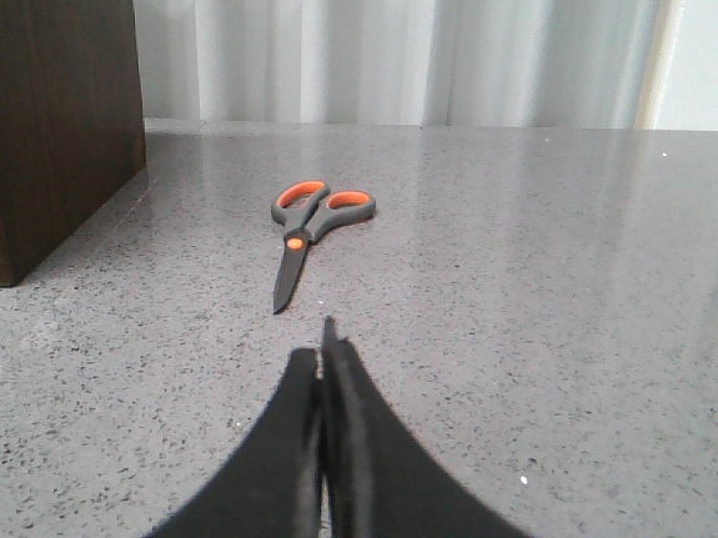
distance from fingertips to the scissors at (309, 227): 31.4 cm
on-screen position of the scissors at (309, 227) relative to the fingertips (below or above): above
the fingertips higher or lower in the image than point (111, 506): higher
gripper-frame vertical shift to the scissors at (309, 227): down 8.2 cm
